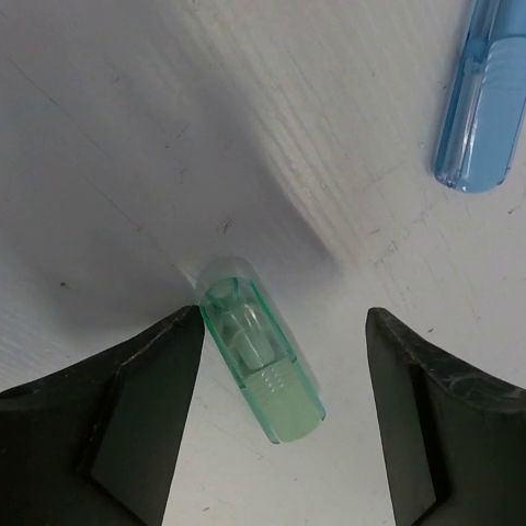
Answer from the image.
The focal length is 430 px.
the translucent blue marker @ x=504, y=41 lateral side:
right
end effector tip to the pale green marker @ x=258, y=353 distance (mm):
18
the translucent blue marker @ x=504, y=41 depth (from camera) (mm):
125
